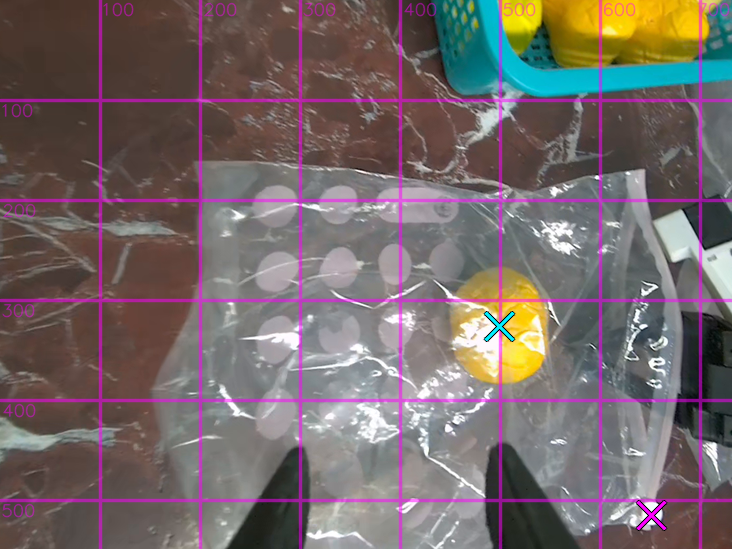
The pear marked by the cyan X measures 0.061 meters across.
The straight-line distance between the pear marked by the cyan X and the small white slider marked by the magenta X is 0.171 meters.
